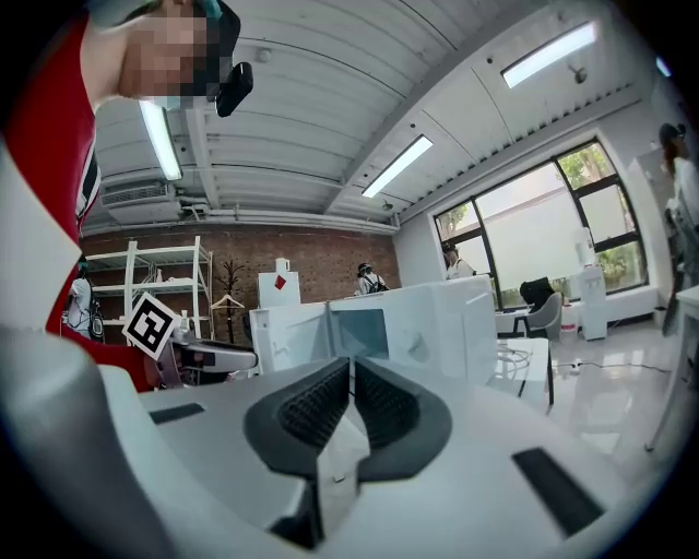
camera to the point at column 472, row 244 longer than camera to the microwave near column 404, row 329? Yes
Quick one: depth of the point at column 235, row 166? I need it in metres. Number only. 1.59
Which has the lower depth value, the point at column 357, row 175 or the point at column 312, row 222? point at column 357, row 175
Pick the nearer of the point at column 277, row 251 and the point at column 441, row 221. point at column 277, row 251
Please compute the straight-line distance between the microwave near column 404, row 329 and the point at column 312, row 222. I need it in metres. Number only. 2.80
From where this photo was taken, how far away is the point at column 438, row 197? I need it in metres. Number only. 2.70
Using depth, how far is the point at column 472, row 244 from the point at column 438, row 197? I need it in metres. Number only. 1.07
